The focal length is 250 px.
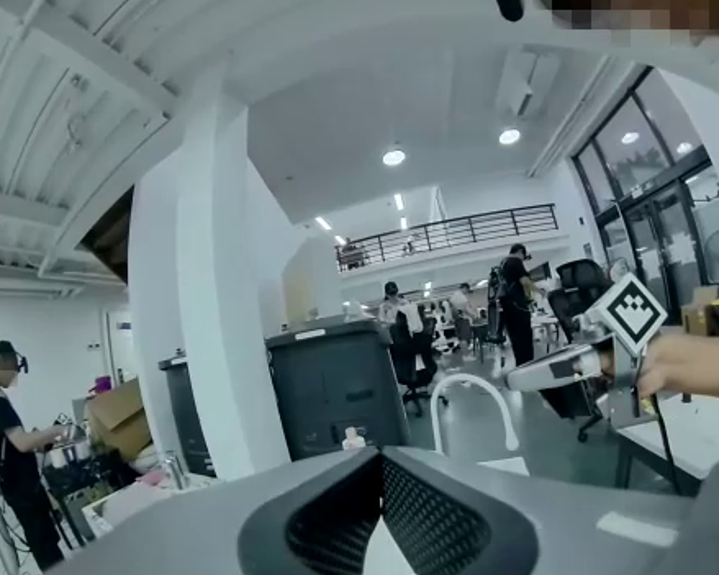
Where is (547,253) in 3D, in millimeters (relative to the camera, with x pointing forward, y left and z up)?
(5526, -4892, 1071)

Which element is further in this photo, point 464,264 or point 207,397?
point 464,264

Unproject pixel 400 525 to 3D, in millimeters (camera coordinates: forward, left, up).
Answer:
(68, -14, -91)

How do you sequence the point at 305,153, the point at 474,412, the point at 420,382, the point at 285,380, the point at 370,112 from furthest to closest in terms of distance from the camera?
the point at 305,153 > the point at 370,112 > the point at 420,382 > the point at 474,412 > the point at 285,380

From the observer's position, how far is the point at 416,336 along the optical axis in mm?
2427

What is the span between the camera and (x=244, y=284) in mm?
1000

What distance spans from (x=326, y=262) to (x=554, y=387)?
7.182 ft

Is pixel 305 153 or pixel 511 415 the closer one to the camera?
pixel 511 415

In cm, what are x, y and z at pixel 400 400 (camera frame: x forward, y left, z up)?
(109.6, -19.3, -54.3)

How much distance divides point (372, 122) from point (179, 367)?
17.462ft

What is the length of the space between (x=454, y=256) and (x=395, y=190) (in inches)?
92.27

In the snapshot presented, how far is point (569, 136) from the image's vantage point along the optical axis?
13.961ft

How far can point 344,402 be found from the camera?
0.986 m

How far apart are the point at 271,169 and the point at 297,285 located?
4302 mm

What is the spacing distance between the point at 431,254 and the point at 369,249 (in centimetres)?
170.2

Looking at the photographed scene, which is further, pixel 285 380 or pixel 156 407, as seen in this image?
pixel 156 407

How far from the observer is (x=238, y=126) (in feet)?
3.811

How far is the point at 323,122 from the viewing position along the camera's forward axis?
4551 millimetres

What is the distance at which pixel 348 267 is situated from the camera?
6802 millimetres

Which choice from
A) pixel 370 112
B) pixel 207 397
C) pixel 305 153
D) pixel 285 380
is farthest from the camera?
pixel 305 153

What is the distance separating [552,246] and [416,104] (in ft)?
15.744

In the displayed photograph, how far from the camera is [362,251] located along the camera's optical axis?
687.4 centimetres

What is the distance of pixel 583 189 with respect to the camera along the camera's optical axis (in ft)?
15.573
